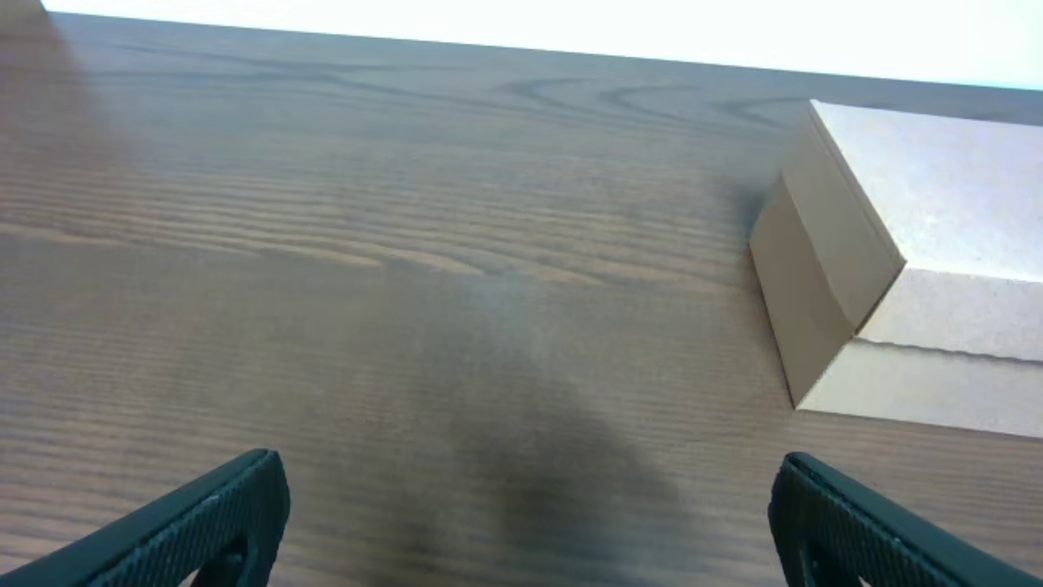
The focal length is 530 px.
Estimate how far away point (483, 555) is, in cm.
21.1
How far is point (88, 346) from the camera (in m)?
0.269
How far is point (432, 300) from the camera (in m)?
0.304
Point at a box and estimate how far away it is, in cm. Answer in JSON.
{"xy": [897, 242], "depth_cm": 19.9}
